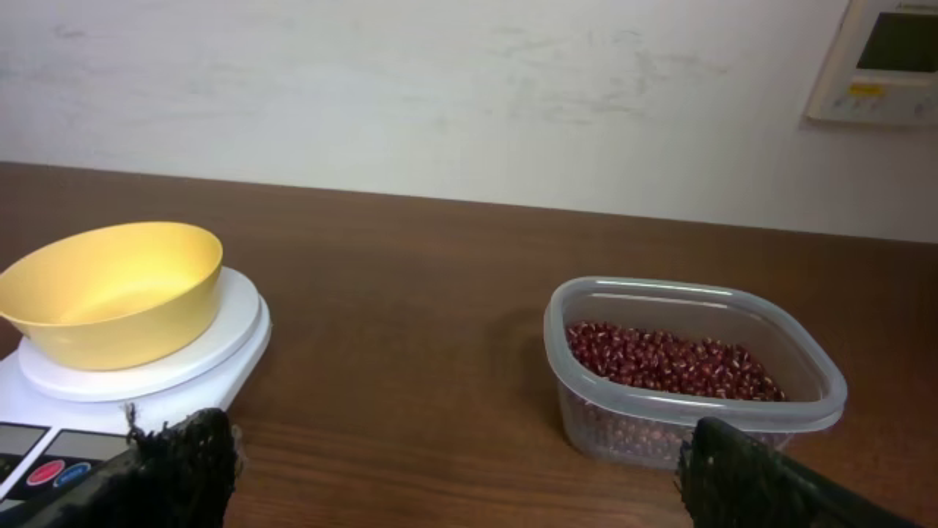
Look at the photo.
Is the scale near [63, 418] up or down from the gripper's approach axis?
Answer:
down
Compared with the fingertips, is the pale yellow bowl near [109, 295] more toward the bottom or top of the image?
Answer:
top
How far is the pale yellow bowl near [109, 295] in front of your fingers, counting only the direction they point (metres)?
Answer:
about 0.219 metres
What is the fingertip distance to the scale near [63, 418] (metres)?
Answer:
about 0.291 metres
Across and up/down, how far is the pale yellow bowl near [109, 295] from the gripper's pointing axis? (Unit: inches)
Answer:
left 9.9 inches; down 3.4 inches
